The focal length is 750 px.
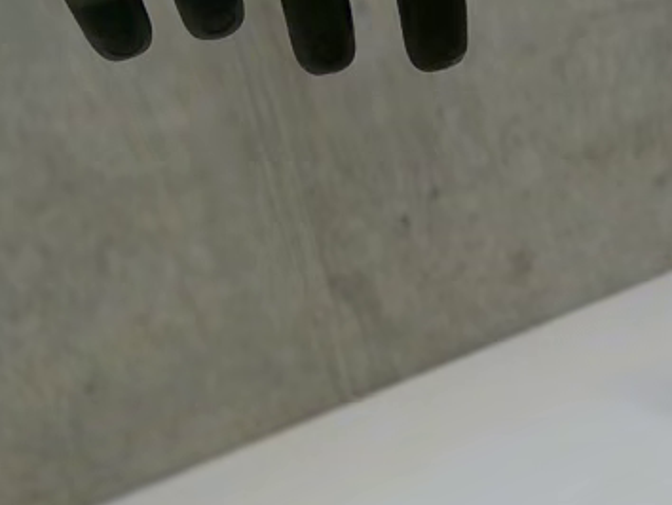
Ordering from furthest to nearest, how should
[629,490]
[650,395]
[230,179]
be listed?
[230,179] → [650,395] → [629,490]

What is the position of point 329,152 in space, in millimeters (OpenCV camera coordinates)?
(-5, -92, 694)

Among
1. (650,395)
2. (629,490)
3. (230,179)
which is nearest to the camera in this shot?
(629,490)

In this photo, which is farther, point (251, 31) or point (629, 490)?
point (251, 31)

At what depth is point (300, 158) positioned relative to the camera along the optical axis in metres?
0.687

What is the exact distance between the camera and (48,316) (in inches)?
25.16

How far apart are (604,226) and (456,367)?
9.18 inches

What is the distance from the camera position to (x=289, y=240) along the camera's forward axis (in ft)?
2.265

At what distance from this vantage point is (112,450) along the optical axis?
0.664 metres

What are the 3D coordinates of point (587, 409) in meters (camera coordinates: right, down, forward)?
(0.192, 0.120, 0.551)

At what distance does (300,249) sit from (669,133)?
0.442m

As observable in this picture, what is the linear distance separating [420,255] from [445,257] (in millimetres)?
27

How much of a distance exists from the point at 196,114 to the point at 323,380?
268 millimetres

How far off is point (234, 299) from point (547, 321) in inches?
12.98

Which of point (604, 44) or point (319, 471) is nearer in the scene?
point (319, 471)

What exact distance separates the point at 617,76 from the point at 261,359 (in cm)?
47.8

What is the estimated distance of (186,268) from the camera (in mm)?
667

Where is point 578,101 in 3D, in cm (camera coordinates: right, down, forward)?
(25.6, -16.1, 76.4)

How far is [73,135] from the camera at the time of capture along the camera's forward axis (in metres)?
0.631

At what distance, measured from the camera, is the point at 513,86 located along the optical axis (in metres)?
0.740

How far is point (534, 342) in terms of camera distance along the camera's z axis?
28.72 inches

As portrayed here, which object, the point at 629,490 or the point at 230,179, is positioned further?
the point at 230,179

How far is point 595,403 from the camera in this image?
55.7cm
